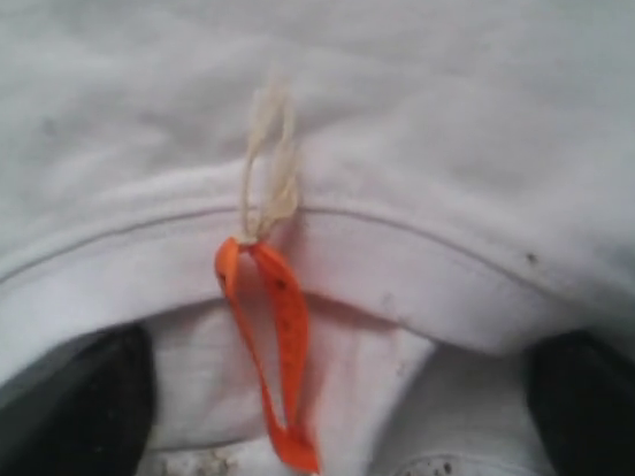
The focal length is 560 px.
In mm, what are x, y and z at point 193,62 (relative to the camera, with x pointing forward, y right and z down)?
(101, -22, -31)

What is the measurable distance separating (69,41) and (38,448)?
2.65 inches

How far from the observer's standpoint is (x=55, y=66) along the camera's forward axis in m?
0.102

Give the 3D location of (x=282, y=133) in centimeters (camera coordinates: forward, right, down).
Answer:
(10.6, -0.7, -2.0)

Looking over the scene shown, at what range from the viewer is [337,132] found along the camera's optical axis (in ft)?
0.346

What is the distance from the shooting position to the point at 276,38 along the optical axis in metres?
0.100

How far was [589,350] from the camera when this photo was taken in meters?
0.099

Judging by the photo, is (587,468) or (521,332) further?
(521,332)

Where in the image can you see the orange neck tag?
(276, 358)

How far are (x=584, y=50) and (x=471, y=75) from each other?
20mm

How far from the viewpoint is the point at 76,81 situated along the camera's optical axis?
103 mm

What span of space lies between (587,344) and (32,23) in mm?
113

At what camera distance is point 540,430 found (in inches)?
4.07

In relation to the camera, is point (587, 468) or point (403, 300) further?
point (403, 300)

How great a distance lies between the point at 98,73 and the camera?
10.2cm

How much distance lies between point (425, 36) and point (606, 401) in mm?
66

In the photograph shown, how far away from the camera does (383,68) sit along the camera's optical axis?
0.101 m
